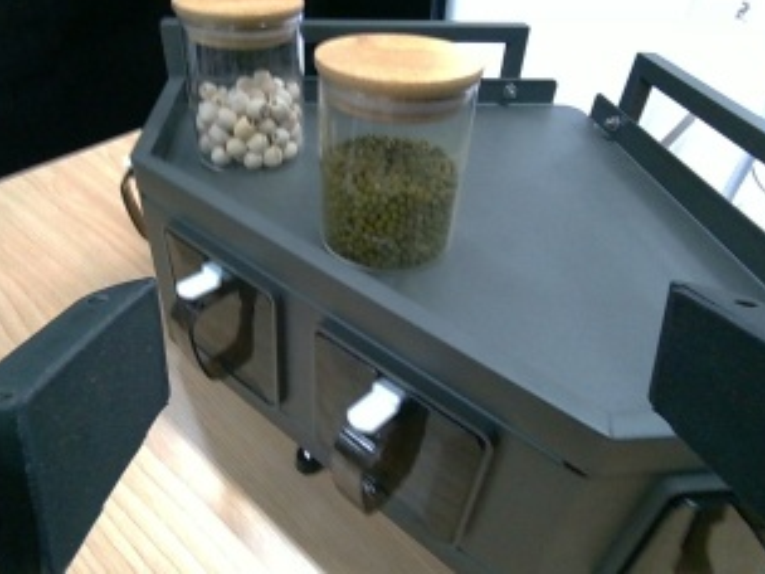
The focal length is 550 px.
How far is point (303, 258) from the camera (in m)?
0.218
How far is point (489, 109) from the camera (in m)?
0.399
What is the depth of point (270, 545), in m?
0.278
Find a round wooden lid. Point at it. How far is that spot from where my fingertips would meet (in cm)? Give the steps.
Where the fingertips would meet: at (401, 303), depth ≈ 11.2 cm
Round wooden lid: at (408, 66), depth ≈ 20.2 cm
Ahead = object depth - fingertip depth = 20.2 - 11.2 = 9.0 cm
Right of the fingertips ≈ 1.0 cm
Down from the fingertips ≈ -8.2 cm
Straight-line distance = √(ahead² + right² + down²) = √(9.0² + 1.0² + (-8.2)²) = 12.2 cm
